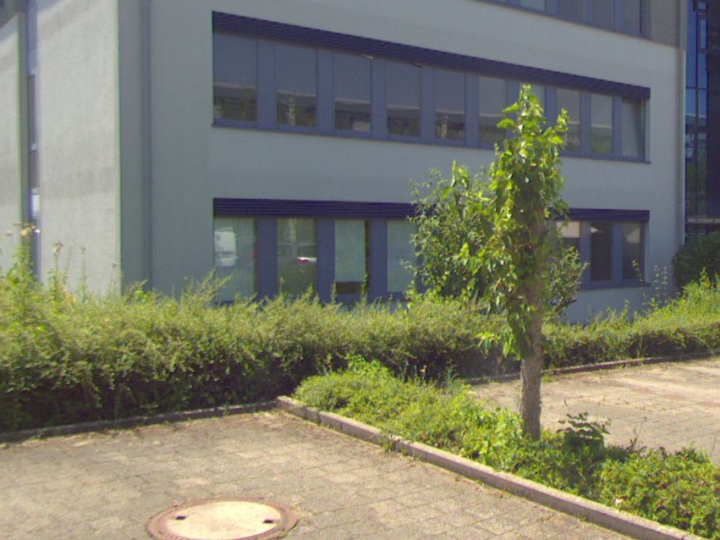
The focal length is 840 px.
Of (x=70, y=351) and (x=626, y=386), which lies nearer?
(x=70, y=351)

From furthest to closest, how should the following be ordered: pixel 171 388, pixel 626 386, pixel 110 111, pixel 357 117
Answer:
pixel 357 117, pixel 110 111, pixel 626 386, pixel 171 388

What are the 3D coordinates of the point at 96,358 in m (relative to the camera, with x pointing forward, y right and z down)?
(6.73, -1.96, 0.64)

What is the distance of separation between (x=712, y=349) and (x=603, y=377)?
3.05 meters

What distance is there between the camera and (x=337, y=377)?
7055mm

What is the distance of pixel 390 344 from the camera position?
26.6 feet

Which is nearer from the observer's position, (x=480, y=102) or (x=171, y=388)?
(x=171, y=388)

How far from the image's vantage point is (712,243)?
65.7ft

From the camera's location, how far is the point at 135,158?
48.3ft

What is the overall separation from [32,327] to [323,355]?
233 centimetres

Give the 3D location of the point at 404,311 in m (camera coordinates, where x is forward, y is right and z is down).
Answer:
(8.69, 0.48, 0.41)

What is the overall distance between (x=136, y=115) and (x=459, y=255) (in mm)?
10556

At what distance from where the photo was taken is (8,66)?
21.8 meters

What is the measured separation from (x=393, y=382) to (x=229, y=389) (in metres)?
1.45

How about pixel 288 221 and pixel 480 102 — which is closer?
pixel 288 221

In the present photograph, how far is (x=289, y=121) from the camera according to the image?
16.5 m

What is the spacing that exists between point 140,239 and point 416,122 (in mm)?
6321

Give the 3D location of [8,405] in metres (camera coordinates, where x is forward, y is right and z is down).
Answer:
(6.40, -2.45, 0.92)

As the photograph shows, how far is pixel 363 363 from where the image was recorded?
741 cm

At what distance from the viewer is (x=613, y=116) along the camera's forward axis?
69.9ft

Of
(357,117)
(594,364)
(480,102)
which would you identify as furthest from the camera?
(480,102)

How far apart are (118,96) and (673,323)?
9605mm

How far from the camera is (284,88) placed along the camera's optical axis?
16403 millimetres
